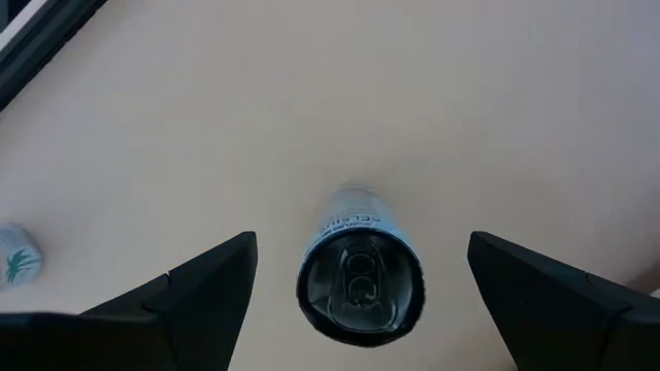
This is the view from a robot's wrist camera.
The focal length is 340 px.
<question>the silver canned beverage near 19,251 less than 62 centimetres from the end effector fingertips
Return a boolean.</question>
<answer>True</answer>
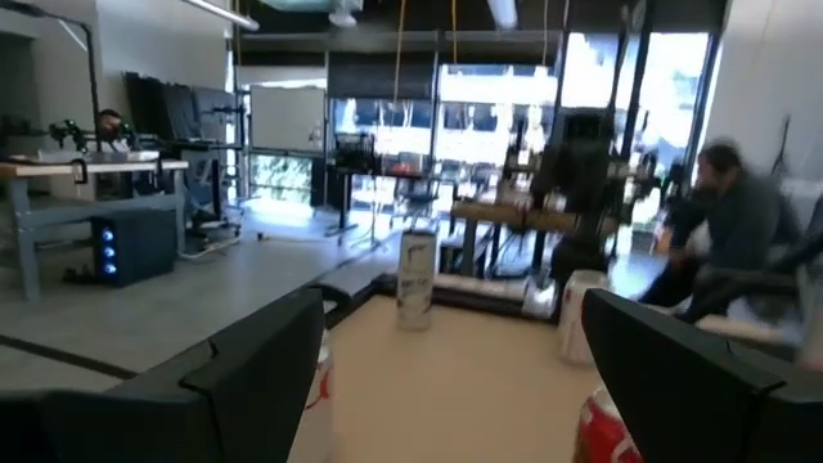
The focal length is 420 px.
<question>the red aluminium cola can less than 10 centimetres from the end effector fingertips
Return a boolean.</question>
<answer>False</answer>
